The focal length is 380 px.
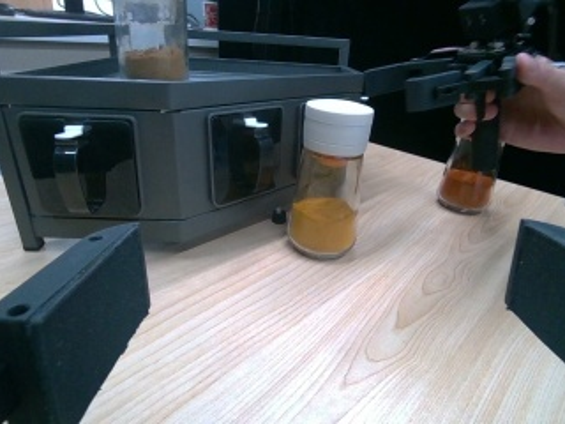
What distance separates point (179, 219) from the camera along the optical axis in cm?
34.7

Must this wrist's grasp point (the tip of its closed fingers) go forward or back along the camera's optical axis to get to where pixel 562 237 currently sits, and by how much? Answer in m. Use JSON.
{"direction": "back", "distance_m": 0.031}

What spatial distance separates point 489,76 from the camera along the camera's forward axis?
1.228 ft

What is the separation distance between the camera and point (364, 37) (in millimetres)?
1399

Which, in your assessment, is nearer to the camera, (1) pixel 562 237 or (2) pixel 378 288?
(1) pixel 562 237

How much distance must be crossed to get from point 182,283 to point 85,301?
0.26 metres

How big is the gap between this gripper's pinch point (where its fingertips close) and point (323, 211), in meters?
0.24

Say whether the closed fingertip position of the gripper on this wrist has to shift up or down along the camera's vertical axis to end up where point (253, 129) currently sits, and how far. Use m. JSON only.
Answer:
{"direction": "up", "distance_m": 0.082}

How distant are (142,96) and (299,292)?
8.06 inches

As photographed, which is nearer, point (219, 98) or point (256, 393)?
point (256, 393)

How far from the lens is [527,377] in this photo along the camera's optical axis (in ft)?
0.86

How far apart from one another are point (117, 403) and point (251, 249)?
0.650 feet

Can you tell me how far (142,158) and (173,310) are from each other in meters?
0.13

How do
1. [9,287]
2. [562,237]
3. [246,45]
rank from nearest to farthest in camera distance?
[562,237] < [9,287] < [246,45]

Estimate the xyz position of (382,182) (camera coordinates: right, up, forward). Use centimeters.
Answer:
(16.2, 4.7, 62.4)

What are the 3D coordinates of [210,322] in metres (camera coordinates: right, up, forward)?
(-0.053, -0.082, 0.284)

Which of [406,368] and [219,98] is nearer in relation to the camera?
[406,368]

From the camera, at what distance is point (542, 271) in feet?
0.28

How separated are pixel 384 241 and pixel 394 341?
0.557 ft

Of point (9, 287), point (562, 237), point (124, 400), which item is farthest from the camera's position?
point (9, 287)

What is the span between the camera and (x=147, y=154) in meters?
0.32

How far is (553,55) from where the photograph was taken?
1.476 ft

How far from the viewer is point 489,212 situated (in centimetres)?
55.0

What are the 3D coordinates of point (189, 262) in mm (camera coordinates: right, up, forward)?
(-86, -47, 358)

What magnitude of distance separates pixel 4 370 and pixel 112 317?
0.073 feet

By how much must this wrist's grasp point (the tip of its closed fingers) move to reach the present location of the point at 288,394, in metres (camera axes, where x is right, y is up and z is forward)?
(-0.007, -0.103, 0.118)

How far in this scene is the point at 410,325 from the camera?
0.30m
